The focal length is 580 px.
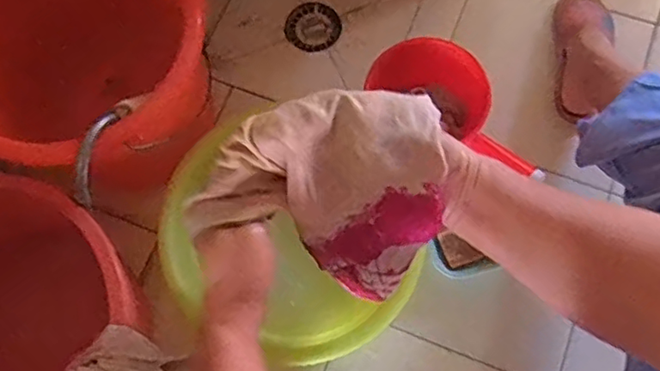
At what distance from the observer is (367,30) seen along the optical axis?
943mm

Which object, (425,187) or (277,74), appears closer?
(425,187)

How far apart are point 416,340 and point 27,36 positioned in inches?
26.39

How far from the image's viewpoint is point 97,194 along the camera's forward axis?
0.851m

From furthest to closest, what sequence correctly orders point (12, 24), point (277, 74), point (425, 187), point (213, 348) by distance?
point (277, 74), point (12, 24), point (425, 187), point (213, 348)

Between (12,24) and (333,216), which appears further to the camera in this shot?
(12,24)

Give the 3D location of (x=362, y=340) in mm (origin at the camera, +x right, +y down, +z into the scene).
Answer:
(40, 194, 722)

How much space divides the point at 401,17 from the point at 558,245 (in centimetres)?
65.1

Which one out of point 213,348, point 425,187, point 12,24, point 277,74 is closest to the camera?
point 213,348

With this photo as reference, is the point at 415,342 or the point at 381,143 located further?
the point at 415,342

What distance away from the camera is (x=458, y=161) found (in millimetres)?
413

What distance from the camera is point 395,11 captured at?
0.949m

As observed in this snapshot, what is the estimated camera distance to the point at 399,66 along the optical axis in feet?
2.761

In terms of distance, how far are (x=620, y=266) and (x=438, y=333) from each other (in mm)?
471

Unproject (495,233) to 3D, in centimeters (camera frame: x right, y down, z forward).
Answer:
(11.6, 3.3, 40.3)

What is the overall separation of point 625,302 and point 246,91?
68.9 cm

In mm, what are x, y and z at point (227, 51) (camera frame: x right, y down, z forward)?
(-173, -225, 971)

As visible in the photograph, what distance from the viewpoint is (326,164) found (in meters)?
0.384

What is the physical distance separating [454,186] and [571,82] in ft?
1.717

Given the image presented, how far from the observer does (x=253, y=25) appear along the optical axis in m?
0.975

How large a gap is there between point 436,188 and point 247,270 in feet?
0.455

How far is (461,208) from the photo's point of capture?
1.361ft

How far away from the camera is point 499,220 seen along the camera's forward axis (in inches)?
15.84
